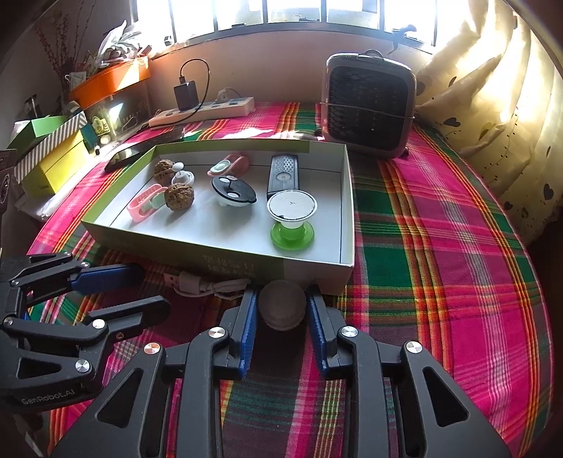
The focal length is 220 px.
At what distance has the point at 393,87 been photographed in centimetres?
17.5

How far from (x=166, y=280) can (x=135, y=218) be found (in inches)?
3.70

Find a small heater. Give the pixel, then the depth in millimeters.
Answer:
(368, 106), 202 millimeters

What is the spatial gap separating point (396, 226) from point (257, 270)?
0.420ft

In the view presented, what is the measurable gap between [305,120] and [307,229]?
0.279 metres

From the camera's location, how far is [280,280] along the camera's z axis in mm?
124

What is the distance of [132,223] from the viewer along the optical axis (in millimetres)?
186

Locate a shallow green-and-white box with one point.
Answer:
[347, 226]

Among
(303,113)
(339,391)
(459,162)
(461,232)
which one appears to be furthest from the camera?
(303,113)

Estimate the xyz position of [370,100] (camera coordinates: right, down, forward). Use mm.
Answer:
(104, -155, 197)

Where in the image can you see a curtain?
(493, 88)

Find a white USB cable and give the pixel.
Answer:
[208, 285]

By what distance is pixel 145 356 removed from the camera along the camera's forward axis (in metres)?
0.059

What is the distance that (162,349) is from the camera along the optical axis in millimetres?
64

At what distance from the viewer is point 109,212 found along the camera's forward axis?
0.182 meters

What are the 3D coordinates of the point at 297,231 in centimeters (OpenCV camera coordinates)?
(1.3, -0.3, 15.3)

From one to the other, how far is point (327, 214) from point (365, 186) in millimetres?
67

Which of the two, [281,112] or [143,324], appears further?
[281,112]

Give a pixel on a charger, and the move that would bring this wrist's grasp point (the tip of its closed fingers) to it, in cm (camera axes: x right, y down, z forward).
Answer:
[186,96], offset (-20.6, -34.3, 24.4)

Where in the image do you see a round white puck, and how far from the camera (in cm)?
(282, 309), 11.4 cm

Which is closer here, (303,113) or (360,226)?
(360,226)

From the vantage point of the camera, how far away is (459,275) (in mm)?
132

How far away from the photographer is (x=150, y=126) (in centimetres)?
40.7
